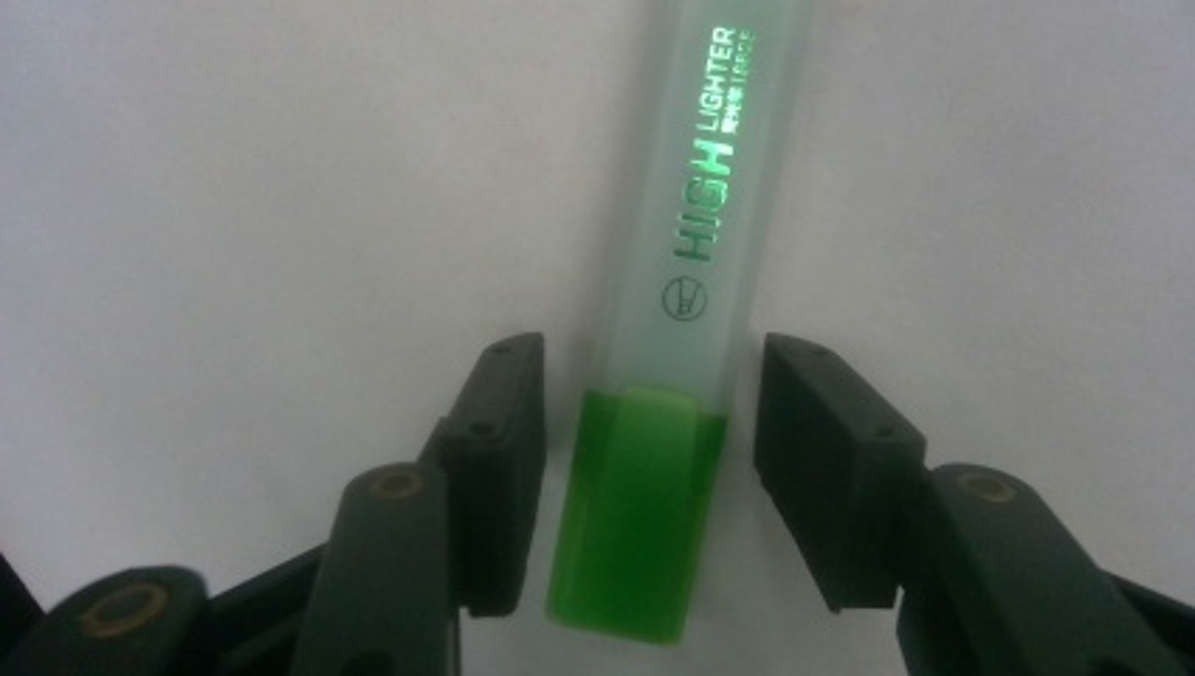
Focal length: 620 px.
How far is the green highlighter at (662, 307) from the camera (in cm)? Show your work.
Real span ≈ 2.2 cm
Endpoints: (616, 298), (743, 324)
Span in pixels = √((743 − 616)² + (324 − 298)²) = 130 px
Depth = focal length × real span ÷ span in pixels = 620 × 2.2 ÷ 130 = 10.5 cm
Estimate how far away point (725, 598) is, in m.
0.113
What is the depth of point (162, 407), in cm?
11.5
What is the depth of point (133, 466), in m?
0.116
